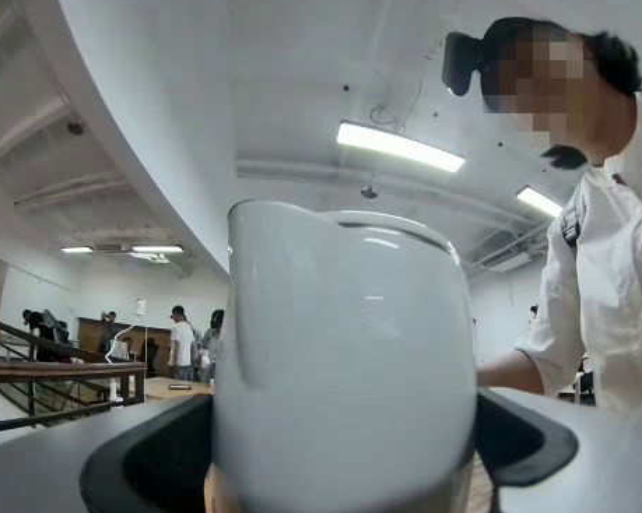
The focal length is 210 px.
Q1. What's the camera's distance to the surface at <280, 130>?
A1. Relative to the camera, the surface at <280, 130> sits at a depth of 254.4 centimeters.

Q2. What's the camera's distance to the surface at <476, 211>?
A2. Relative to the camera, the surface at <476, 211> sits at a depth of 317.3 centimeters.

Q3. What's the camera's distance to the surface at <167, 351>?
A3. Relative to the camera, the surface at <167, 351> sits at a depth of 422.0 centimeters.

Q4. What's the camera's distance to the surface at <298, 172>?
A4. Relative to the camera, the surface at <298, 172> sits at a depth of 297.6 centimeters.

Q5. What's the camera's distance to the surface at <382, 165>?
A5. Relative to the camera, the surface at <382, 165> sits at a depth of 289.8 centimeters.

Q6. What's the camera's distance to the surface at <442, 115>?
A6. Relative to the camera, the surface at <442, 115> sits at a depth of 212.1 centimeters.

